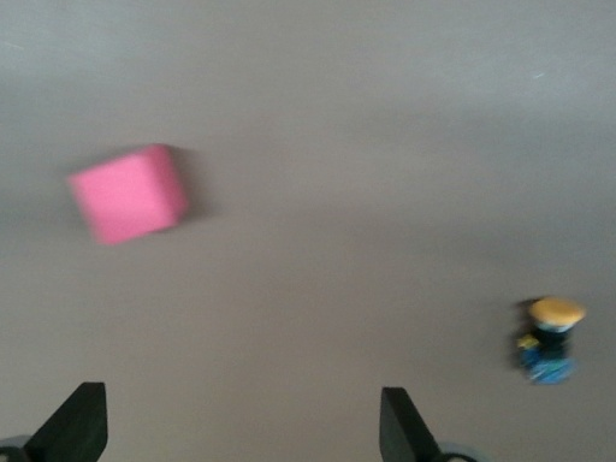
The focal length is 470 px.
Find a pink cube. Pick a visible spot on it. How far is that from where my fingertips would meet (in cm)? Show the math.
Where the fingertips would meet: at (243, 412), depth ≈ 16.4 cm
Pink cube: at (129, 195), depth ≈ 35.4 cm
Forward = object depth − fingertip depth = 35.4 − 16.4 = 19.0 cm
Right of the fingertips ≈ -9.9 cm
Down from the fingertips ≈ -9.3 cm
Distance = √(forward² + right² + down²) = √(19.0² + (-9.9)² + (-9.3)²) = 23.4 cm
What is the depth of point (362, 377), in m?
0.476
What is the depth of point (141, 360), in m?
0.469
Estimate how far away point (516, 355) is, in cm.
46.8
